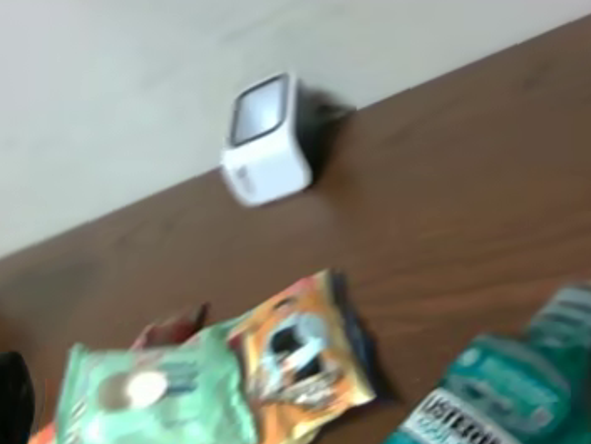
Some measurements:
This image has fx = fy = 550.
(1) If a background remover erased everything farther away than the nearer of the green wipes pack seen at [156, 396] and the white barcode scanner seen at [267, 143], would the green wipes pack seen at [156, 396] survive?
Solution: yes
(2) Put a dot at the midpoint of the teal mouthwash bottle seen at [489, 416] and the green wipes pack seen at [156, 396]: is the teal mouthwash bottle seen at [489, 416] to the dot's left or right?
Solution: right
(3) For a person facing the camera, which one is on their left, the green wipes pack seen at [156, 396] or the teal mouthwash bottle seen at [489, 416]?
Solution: the teal mouthwash bottle
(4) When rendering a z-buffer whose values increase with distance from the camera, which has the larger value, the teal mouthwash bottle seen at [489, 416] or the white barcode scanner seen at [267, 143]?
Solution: the white barcode scanner
